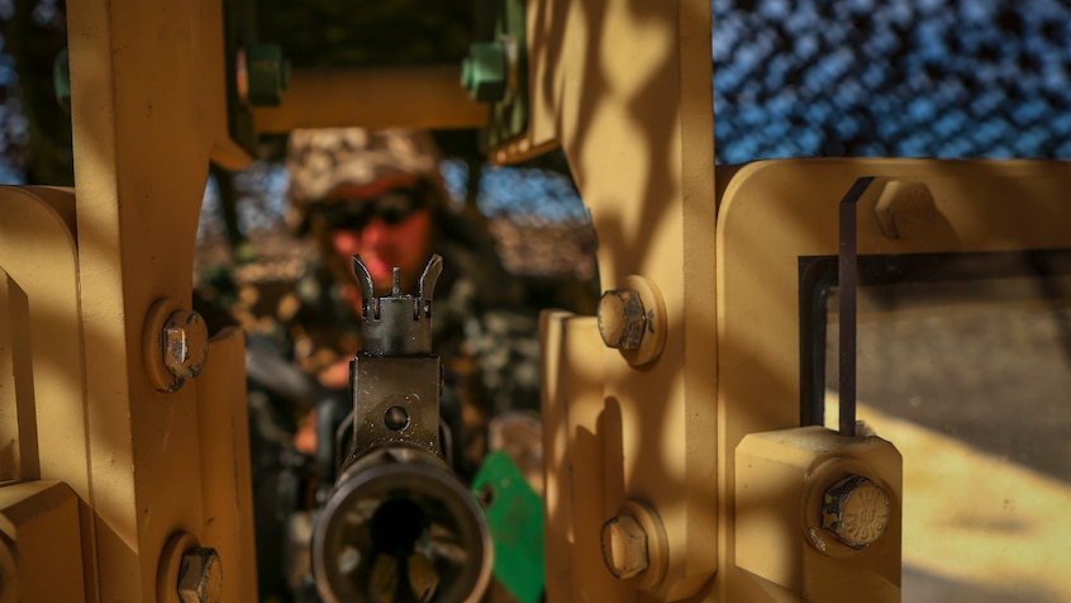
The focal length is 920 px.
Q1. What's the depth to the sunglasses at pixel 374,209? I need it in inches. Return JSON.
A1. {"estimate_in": 48.1}

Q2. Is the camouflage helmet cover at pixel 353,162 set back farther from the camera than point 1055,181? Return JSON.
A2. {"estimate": true}

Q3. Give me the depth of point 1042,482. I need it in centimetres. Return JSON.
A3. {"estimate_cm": 59.6}

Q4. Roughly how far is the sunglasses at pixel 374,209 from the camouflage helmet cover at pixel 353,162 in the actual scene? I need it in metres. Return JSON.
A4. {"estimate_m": 0.075}

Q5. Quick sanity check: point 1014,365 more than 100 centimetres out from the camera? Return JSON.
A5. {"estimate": false}

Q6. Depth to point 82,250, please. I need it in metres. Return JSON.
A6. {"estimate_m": 0.507}

